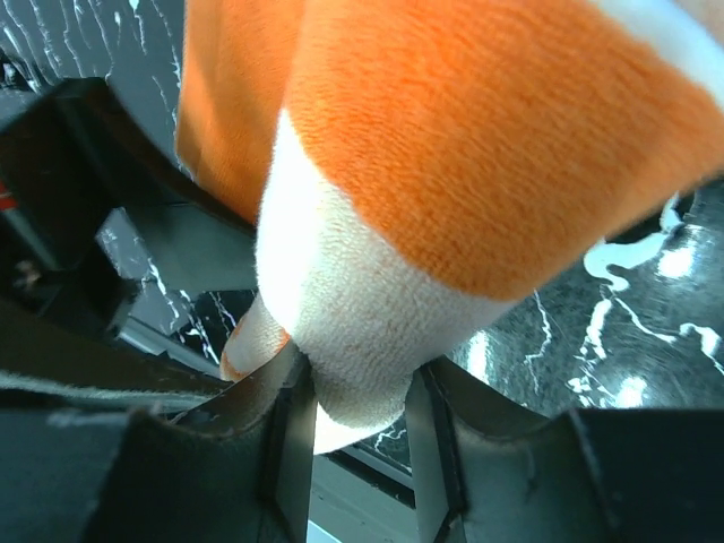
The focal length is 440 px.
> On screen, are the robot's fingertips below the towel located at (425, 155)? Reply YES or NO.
YES.
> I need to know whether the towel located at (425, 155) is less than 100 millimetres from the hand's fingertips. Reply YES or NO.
YES.
